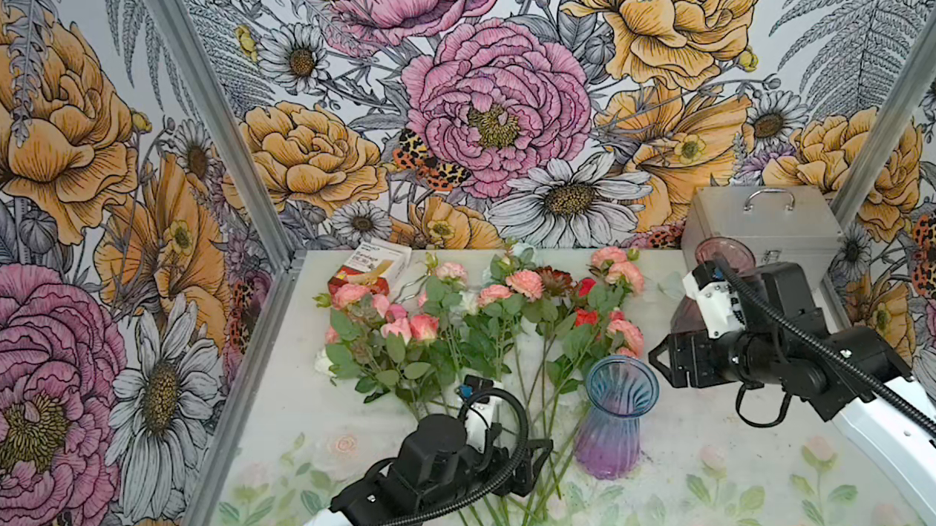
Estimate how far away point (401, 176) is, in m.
1.135
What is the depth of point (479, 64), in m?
0.952
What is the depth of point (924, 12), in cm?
89.1
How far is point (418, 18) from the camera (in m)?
0.898
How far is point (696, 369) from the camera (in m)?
0.646
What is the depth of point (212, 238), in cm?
100.7
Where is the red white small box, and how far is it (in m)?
(376, 263), 1.165 m
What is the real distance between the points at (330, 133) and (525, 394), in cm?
60.4
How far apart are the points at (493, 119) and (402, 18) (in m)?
0.225
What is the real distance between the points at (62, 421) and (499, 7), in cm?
82.6
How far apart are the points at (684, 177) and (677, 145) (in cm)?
8.2
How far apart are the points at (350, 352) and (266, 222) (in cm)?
38.2
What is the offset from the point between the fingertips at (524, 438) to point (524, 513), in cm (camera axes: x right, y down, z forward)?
-0.1, 13.3, 7.5
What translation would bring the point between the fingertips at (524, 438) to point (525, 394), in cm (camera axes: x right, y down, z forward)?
-0.1, -3.2, 19.6
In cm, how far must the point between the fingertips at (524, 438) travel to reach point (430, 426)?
21.2
